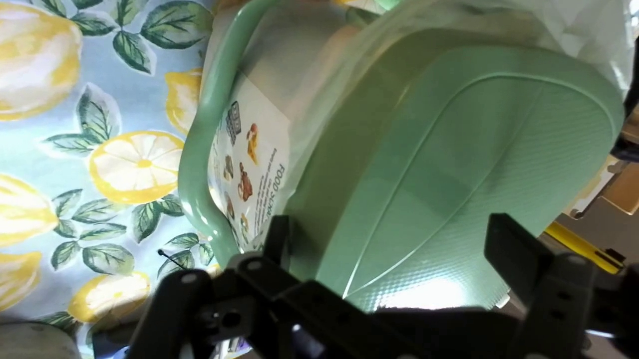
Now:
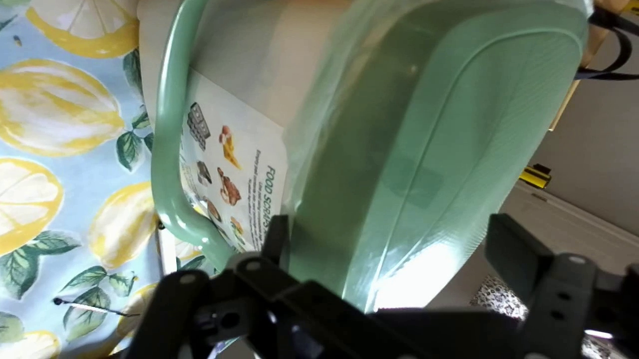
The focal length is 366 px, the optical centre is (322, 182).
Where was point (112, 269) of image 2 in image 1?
[202, 239]
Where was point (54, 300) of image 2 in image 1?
[158, 250]
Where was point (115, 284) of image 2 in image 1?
[201, 252]
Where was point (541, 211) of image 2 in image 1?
hidden
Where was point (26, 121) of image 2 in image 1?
[186, 110]
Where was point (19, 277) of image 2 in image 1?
[144, 225]
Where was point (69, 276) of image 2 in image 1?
[173, 235]
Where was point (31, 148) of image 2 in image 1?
[183, 130]
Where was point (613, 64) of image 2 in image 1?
out of view
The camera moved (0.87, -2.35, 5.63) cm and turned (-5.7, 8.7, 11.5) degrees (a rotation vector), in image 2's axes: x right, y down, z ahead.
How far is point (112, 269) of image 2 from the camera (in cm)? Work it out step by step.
In image 1: (202, 239)
Lens distortion: small
Without the rotation = (202, 239) rotated by (5.7, -8.7, -11.5) degrees = (150, 234)
Parallax in x = 150 − 112 = 38 px
Pixels from centre = 150 − 322 = -172 px
Depth = (focal length × move right − pixels from centre × move ahead) / parallax = (366 × 0.87 − (-172) × 5.63) / 38 = (318.42 − (-968.36)) / 38 = 1286.78 / 38 = 33.9 cm
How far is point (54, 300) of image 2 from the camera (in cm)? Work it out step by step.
In image 1: (158, 250)
Lens distortion: small
Without the rotation = (158, 250) rotated by (5.7, -8.7, -11.5) degrees = (105, 256)
Parallax in x = 105 − 54 = 51 px
Pixels from centre = 105 − 322 = -217 px
Depth = (focal length × move right − pixels from centre × move ahead) / parallax = (366 × 0.87 − (-217) × 5.63) / 51 = (318.42 − (-1221.71)) / 51 = 1540.13 / 51 = 30.2 cm
